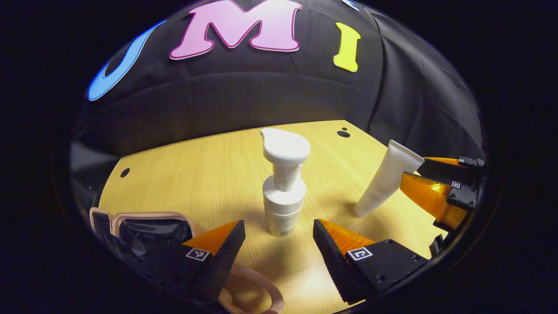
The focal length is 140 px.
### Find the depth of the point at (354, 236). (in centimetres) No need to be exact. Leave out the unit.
8

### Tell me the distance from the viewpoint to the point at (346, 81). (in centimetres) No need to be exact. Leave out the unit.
43

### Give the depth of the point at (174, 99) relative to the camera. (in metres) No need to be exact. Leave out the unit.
0.27

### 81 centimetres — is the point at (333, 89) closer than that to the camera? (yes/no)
yes

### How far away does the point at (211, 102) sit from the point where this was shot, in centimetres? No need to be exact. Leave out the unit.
33

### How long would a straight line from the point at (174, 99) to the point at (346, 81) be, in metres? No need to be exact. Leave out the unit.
0.61

